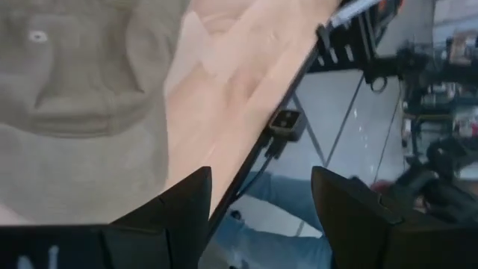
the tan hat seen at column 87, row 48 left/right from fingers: 116 mm left
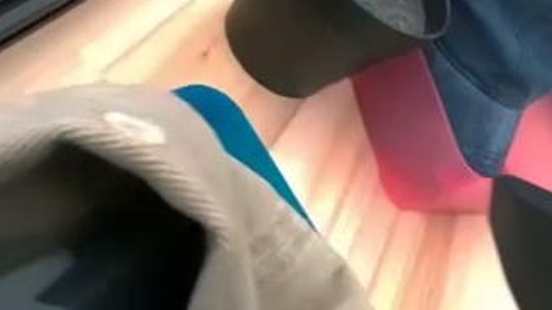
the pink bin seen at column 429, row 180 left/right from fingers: 68 mm right
